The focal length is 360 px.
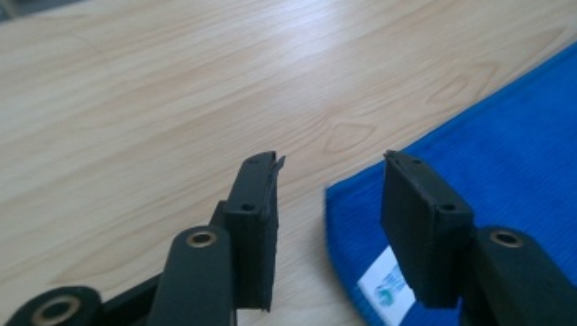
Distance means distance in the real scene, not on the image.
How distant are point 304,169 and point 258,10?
130 millimetres

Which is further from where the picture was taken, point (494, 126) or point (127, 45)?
point (127, 45)

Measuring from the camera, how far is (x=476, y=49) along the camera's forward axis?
222 millimetres

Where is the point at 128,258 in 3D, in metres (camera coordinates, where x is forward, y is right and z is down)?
(0.144, -0.064, 0.038)

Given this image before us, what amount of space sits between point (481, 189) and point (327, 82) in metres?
0.097

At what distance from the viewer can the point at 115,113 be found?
0.185m

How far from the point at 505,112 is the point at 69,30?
0.263 meters

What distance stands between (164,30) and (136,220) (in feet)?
0.428

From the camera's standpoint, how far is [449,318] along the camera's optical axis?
0.133m

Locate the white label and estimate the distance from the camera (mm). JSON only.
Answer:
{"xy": [387, 285], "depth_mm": 139}

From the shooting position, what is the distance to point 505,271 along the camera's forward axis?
0.060m

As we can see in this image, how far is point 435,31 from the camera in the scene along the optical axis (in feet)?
0.758

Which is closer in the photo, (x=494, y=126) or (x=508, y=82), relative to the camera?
(x=494, y=126)

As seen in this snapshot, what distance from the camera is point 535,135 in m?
0.182

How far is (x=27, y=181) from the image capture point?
0.531ft

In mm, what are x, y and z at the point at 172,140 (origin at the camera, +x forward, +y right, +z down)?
(177, -57, -11)

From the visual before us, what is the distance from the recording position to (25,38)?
0.709ft
